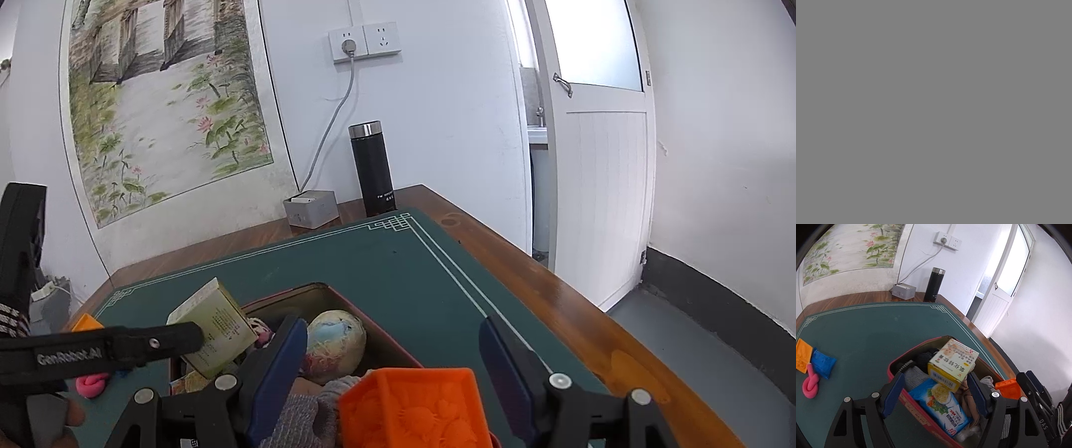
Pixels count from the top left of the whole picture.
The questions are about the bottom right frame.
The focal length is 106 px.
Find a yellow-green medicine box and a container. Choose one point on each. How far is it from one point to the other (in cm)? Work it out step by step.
Yellow-green medicine box: pixel (952, 362), depth ~ 12.5 cm
Container: pixel (916, 410), depth ~ 13.0 cm
Offset across the image ~ 8.7 cm
Depth offset = 13.0 - 12.5 = 0.5 cm
Distance = sqrt(offset across the image**2 + depth offset**2) = sqrt(8.7**2 + 0.5**2) = 8.7 cm
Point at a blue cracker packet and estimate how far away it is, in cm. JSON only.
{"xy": [942, 405], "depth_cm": 12.5}
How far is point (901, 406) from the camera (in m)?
0.164
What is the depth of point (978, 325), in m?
1.051
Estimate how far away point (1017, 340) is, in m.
1.212
